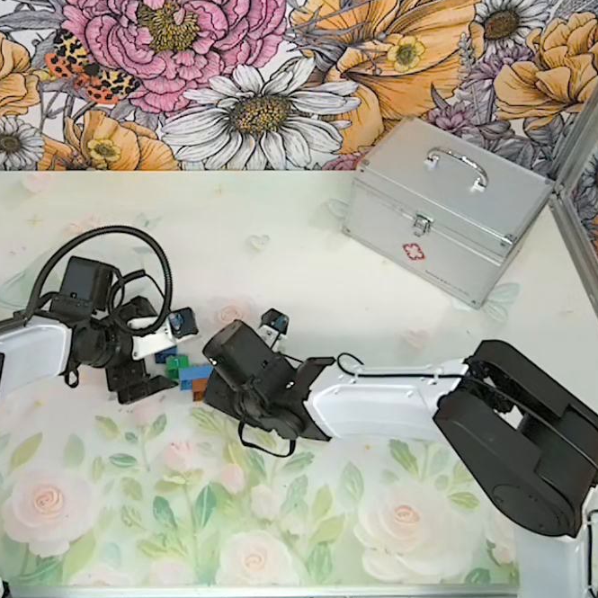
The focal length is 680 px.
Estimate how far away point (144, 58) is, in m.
1.08
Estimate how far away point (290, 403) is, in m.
0.70
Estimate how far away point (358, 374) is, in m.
0.65
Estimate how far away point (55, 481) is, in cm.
89.0
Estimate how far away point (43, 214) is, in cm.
118.9
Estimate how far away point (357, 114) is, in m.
1.18
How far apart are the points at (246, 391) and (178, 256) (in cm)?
37.2
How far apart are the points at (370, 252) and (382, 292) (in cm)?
7.9
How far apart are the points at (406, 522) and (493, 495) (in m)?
0.36
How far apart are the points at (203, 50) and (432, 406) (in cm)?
70.9
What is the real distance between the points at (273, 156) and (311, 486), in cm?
59.8
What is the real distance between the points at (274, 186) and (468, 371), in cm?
74.6
